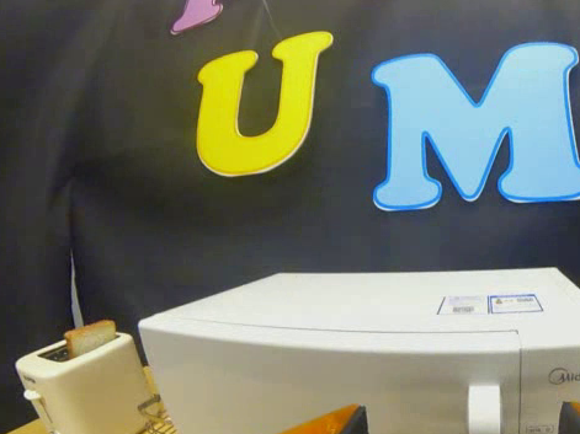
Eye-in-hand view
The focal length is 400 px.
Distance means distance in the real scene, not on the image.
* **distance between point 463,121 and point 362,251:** 0.29 meters.
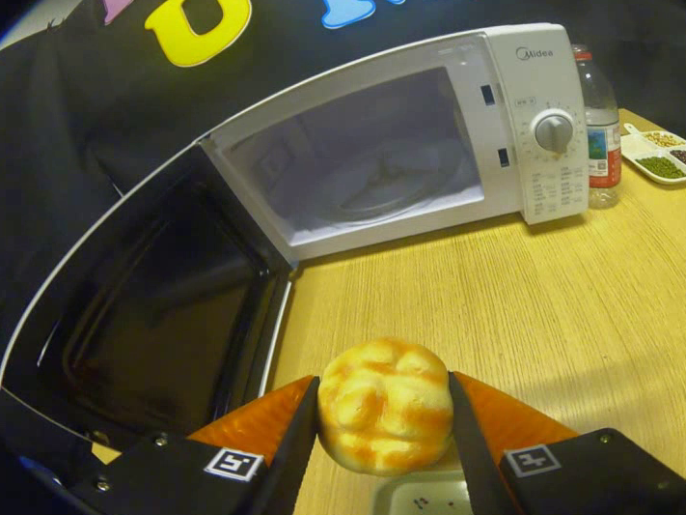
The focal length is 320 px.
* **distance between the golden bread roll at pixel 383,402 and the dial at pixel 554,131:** 0.27 meters.
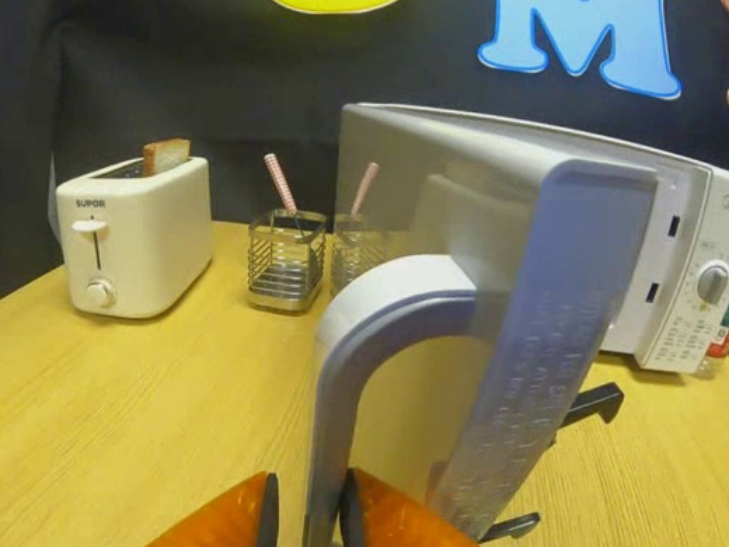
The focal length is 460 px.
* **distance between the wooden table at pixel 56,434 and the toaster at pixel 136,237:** 0.23 meters.
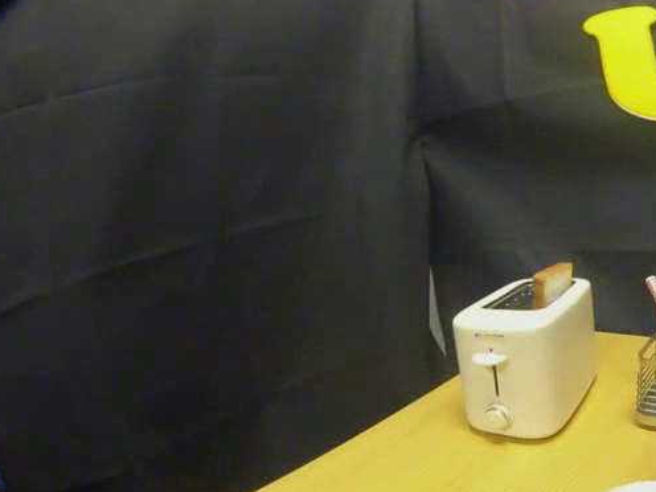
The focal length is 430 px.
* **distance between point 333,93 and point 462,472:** 0.83 meters.
